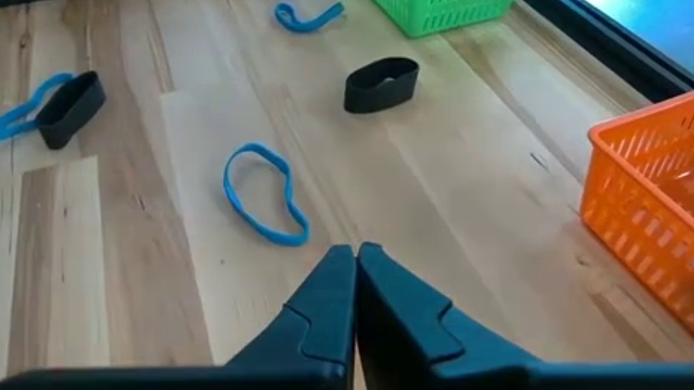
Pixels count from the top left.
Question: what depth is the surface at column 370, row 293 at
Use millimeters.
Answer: 82 mm.

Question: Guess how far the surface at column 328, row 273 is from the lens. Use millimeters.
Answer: 87 mm.

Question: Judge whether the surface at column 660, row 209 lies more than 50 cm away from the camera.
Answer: Nope.

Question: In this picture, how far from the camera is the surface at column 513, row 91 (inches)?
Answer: 13.5 in.

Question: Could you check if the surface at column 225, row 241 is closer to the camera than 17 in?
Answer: Yep.

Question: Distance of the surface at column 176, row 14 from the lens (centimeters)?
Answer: 39.8 cm.

